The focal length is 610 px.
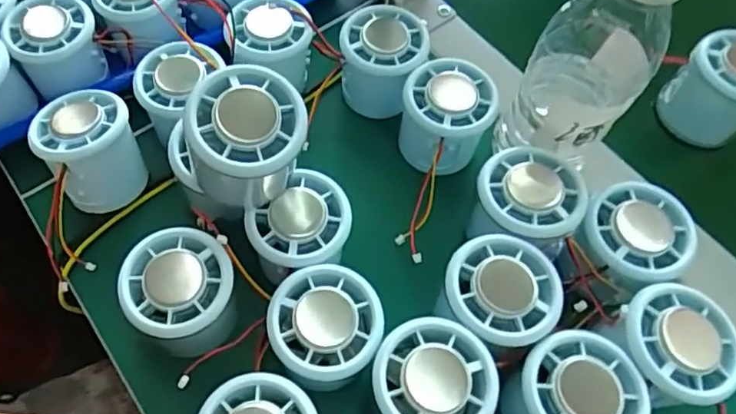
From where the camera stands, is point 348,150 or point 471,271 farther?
point 348,150

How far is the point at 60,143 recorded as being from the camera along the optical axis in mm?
321

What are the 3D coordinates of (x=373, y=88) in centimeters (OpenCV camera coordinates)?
(0.3, -8.1, 41.0)

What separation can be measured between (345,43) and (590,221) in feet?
0.59

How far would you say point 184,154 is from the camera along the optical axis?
0.33 metres

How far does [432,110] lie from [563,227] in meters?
0.10

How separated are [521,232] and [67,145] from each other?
250 millimetres

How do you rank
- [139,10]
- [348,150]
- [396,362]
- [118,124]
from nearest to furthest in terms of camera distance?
[396,362]
[118,124]
[139,10]
[348,150]

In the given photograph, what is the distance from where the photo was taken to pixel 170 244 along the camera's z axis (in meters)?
0.31

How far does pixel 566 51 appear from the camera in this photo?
36.6 cm

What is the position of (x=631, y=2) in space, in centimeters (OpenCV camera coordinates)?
(11.6, -9.1, 27.9)

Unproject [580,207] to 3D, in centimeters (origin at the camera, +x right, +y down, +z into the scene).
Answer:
(11.2, 0.0, 33.6)

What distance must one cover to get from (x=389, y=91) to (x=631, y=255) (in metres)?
0.18

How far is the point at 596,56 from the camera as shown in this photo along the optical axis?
14.43 inches

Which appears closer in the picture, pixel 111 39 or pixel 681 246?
pixel 681 246

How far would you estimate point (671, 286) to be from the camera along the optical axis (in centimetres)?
32.4

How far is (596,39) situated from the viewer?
1.168 ft

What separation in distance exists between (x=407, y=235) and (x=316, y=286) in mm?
84

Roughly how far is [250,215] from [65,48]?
0.539 ft

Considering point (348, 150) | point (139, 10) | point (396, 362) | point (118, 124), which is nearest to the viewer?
point (396, 362)

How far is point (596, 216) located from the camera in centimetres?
34.2

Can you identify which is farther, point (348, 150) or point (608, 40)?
point (348, 150)

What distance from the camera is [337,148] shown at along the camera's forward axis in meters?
0.42
